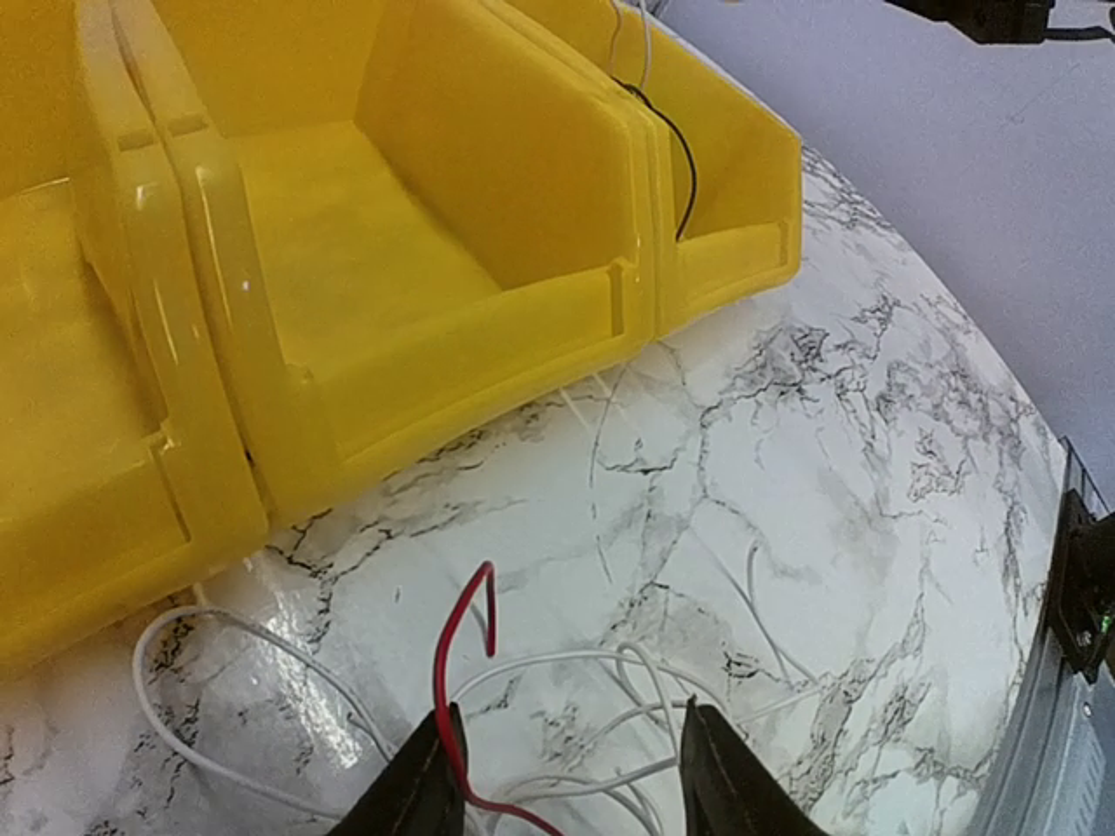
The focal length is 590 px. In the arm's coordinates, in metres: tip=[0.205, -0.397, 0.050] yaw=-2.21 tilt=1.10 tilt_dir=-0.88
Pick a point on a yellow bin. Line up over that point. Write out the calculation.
Yellow bin: at (420, 218)
Where the gripper would land: (501, 749)
Offset right in the picture ≈ -0.043 m
Offset up in the picture ≈ 0.171 m
Picture right, in the arm's axes = (cos(yaw), sin(yaw)) = (cos(-2.21), sin(-2.21)) = (-0.597, -0.803)
Picture up, in the arm's axes = (-sin(yaw), cos(yaw)) = (0.803, -0.597)
Move = offset right × picture right + offset up × picture up = -0.043 × (-0.597, -0.803) + 0.171 × (0.803, -0.597) = (0.163, -0.068) m
Goal = tip + move = (0.205, -0.397) + (0.163, -0.068) = (0.368, -0.465) m
Distance to move = √(0.163² + (-0.068)²) = 0.177 m
Lined up before moving (within 0.02 m)? 0.177 ≥ 0.02, so no
